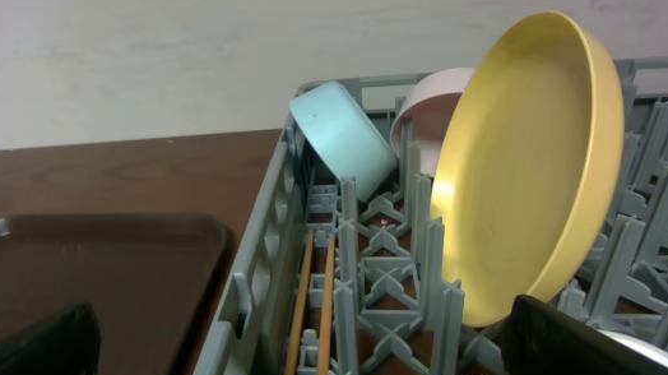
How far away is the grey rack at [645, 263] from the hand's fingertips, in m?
0.328 m.
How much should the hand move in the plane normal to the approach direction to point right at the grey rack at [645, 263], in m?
0.255 m to the right, then 0.106 m down.
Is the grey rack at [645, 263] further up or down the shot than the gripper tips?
Up.
